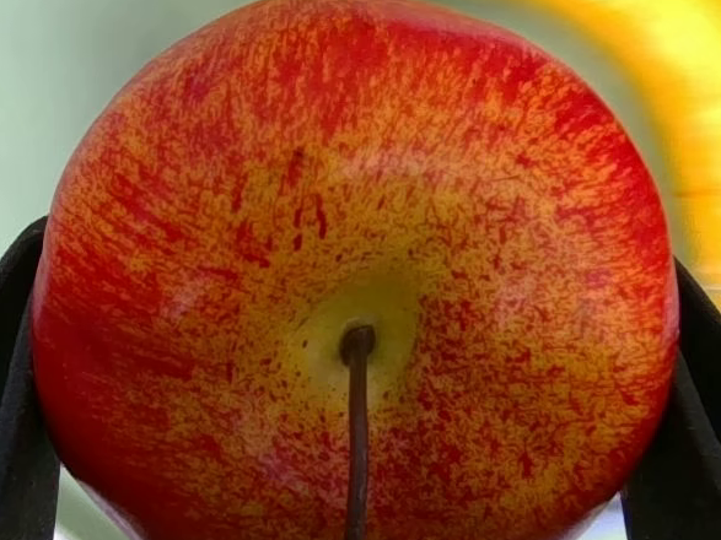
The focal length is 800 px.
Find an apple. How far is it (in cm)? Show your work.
Pixel: (355, 317)
Opposite edges: (127, 533), (581, 79)
Size in the image = sqrt((581 - 127)^2 + (533 - 79)^2) = 642 px
Actual size: about 6.6 cm
Distance = focal length * actual size / size in the image = 800 * 6.6 / 642 = 8.2 cm
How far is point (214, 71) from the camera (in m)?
0.077
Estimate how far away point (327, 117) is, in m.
0.073
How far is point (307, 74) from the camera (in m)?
0.074
